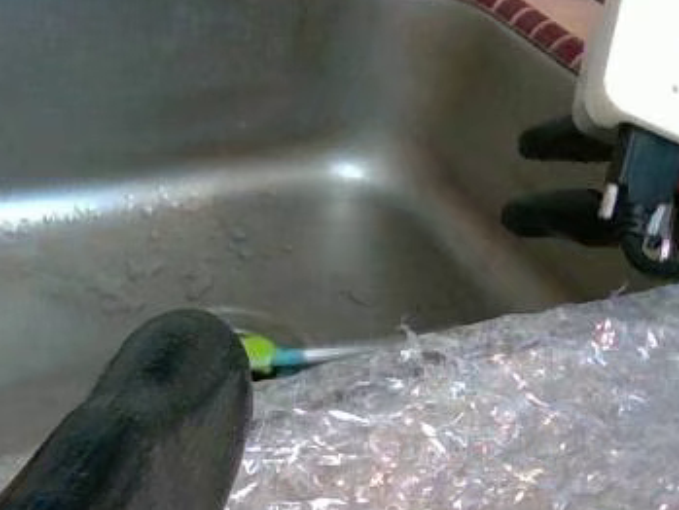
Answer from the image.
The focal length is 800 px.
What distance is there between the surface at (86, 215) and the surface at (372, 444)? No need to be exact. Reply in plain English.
Straight-line distance, the surface at (86, 215) to the surface at (372, 444): 37 cm.
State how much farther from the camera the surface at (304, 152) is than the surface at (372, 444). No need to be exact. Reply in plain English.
The extra depth of the surface at (304, 152) over the surface at (372, 444) is 39 cm.
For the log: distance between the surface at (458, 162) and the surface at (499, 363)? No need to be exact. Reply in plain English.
The distance from the surface at (458, 162) to the surface at (499, 363) is 36 cm.
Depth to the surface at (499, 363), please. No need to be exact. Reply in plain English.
In camera coordinates, the surface at (499, 363) has a depth of 18 cm.
